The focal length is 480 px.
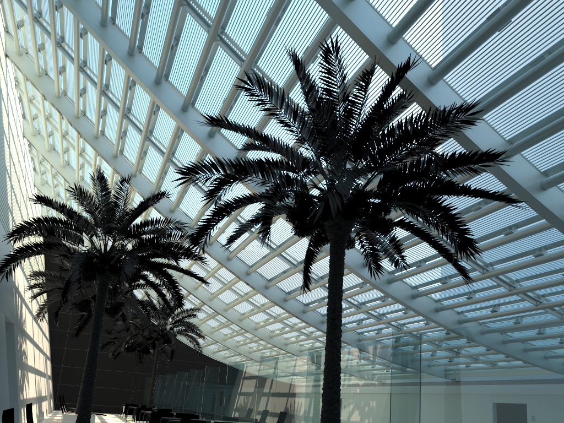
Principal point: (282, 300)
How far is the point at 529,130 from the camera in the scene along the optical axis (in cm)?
840

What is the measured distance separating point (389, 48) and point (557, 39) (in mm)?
24141

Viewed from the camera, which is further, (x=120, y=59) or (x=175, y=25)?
(x=120, y=59)

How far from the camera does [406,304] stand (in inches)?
579

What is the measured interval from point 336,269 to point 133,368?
30.4m

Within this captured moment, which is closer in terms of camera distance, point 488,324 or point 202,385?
point 488,324

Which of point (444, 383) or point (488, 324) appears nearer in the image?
point (488, 324)

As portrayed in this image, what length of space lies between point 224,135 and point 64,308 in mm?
25239

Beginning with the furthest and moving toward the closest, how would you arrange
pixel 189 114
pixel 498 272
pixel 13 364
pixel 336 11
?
pixel 13 364 > pixel 189 114 > pixel 498 272 > pixel 336 11

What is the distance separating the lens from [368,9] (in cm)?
791

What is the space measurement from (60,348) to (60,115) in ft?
65.2

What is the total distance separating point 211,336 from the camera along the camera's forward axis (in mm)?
30867

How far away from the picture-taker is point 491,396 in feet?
19.1

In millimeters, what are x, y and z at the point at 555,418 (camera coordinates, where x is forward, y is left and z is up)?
(4987, -2840, -1220)

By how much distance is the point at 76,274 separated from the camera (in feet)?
32.8

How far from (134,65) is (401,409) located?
36.6ft

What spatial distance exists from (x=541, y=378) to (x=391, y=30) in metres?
6.13

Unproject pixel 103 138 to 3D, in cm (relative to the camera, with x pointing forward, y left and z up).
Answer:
(1811, 672, 612)

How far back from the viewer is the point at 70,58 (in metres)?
15.2

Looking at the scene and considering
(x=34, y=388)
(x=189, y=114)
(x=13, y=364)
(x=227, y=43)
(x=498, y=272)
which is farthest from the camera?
(x=34, y=388)

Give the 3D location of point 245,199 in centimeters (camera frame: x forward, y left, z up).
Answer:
(790, 59, 167)

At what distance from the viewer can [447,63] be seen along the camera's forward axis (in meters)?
7.75

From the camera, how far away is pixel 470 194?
7073mm
